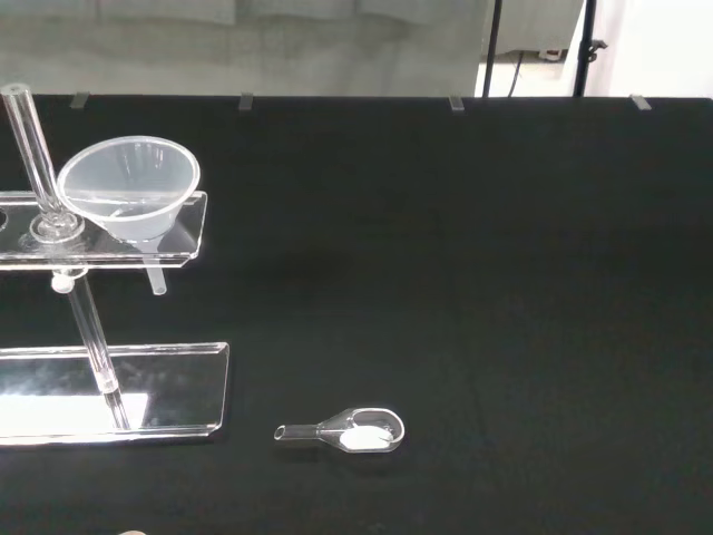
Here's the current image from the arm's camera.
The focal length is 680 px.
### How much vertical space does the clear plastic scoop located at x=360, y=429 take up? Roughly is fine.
18 millimeters

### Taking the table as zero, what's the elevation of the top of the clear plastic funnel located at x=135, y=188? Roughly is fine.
222 millimeters

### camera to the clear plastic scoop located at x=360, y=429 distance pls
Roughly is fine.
566 millimeters

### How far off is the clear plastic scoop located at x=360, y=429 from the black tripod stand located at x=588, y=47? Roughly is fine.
1023 millimeters

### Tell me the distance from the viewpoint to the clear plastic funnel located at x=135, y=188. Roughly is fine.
497 millimeters

